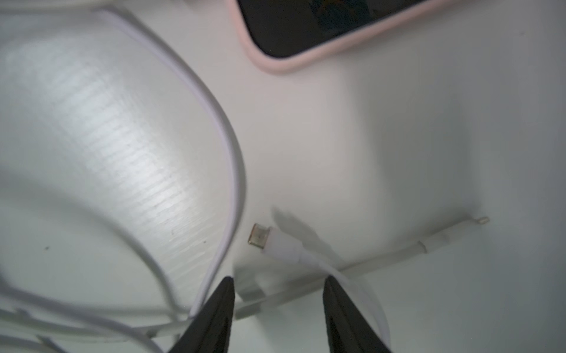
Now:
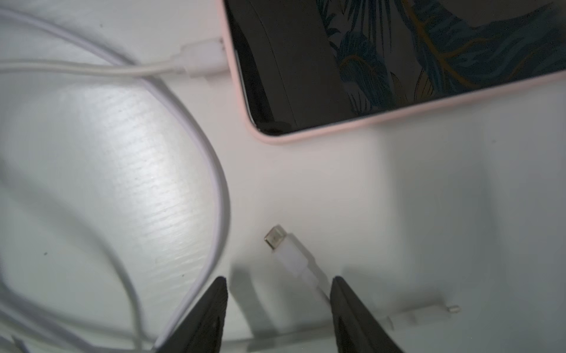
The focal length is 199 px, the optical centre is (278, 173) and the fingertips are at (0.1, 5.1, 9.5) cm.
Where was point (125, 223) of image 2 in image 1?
[129, 198]
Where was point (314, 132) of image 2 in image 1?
[319, 51]
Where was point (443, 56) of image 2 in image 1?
out of view
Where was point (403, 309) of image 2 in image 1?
[433, 231]
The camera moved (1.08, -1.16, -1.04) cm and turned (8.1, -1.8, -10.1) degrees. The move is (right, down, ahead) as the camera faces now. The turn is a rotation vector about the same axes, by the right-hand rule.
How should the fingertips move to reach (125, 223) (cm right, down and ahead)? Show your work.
In image 1: (129, 198)
Lens distortion: small
With the camera's turn undone = (129, 198) rotated by (-8.1, 1.8, 10.1) degrees = (131, 200)
Shift in y = 200 - 223 = -23 px
Pixels from centre = 200 - 173 = 27 px
Depth = (focal length * move down - pixels from centre * move ahead) / shift = (199 * (-1.16) - 27 * (-1.04)) / (-23) = (-230.84 - (-28.08)) / (-23) = -202.76 / (-23) = 8.8 cm
Right of the camera = (x - centre x) * depth / focal length = (125 - 278) * 8.8 / 199 = -6.8 cm
Down from the camera = (y - centre y) * depth / focal length = (223 - 173) * 8.8 / 199 = 2.2 cm
From the fingertips = (right, down, depth) - fingertips = (-6.8, 2.2, 8.8) - (0.1, 5.1, 9.5) = (-6.9, -2.9, -0.7) cm
Would the fingertips close on that exact spot? no
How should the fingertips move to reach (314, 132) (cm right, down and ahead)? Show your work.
In image 1: (319, 51)
Lens distortion: small
With the camera's turn undone = (319, 51) rotated by (-8.1, 1.8, 10.1) degrees = (340, 95)
Shift in y = 95 - 132 = -37 px
Pixels from centre = 95 - 173 = -78 px
Depth = (focal length * move down - pixels from centre * move ahead) / shift = (199 * (-1.16) - (-78) * (-1.04)) / (-37) = (-230.84 - 81.12) / (-37) = -311.96 / (-37) = 8.4 cm
Right of the camera ≈ 1.6 cm
Down from the camera ≈ -1.6 cm
From the fingertips = (right, down, depth) - fingertips = (1.6, -1.6, 8.4) - (0.1, 5.1, 9.5) = (1.5, -6.7, -1.1) cm
Would the fingertips close on that exact spot? no
